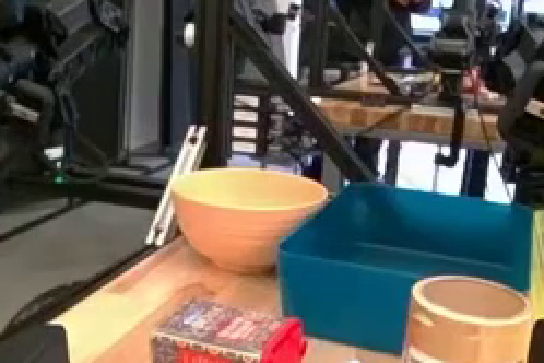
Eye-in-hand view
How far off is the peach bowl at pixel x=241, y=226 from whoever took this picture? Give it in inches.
Around 24.6 inches.
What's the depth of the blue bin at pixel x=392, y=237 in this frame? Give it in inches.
Somewhere near 29.8 inches.
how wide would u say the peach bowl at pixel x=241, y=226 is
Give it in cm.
Close to 11.5 centimetres.
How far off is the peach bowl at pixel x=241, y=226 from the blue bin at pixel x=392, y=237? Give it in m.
Close to 0.206 metres.
